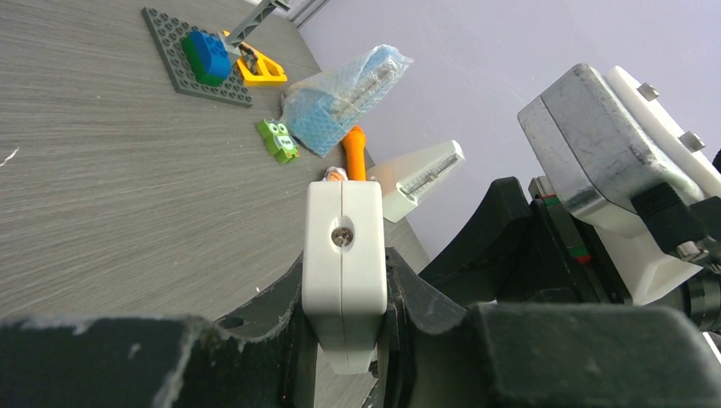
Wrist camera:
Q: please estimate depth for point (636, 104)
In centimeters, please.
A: approx. 10.1 centimeters
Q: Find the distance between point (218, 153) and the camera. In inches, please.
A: approx. 18.3 inches
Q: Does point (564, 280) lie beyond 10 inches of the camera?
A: no
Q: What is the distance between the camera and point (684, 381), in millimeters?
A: approx. 31 millimeters
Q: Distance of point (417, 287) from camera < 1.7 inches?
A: no
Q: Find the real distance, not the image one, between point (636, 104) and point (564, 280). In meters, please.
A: approx. 0.065 meters
